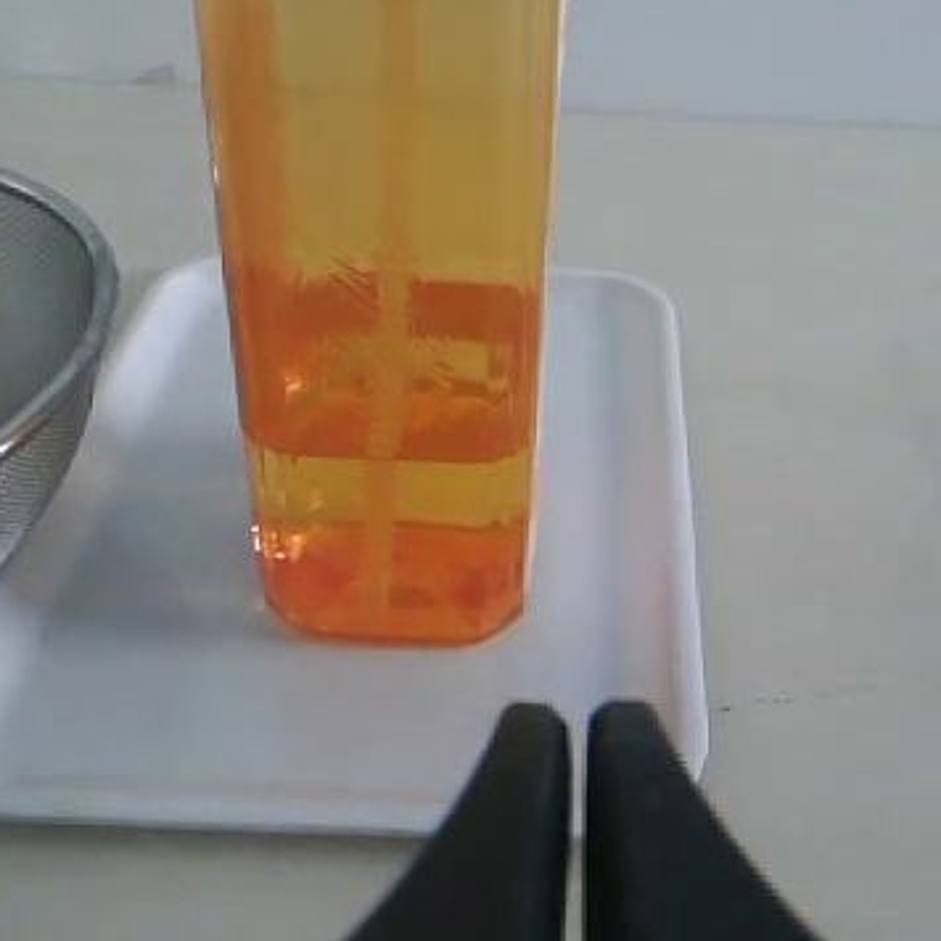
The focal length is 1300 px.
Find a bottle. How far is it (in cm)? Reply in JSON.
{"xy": [381, 3], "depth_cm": 25.2}
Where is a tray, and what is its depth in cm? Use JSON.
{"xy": [122, 685], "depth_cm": 34.8}
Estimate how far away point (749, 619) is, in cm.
37.8
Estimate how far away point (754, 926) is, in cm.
8.0
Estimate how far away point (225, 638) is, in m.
0.364
